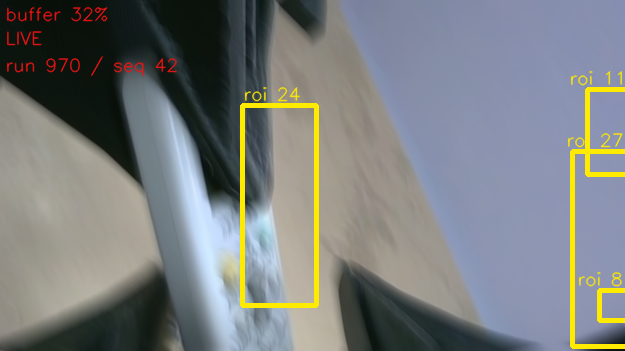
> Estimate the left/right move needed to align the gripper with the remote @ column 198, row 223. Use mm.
Left: 14 mm.
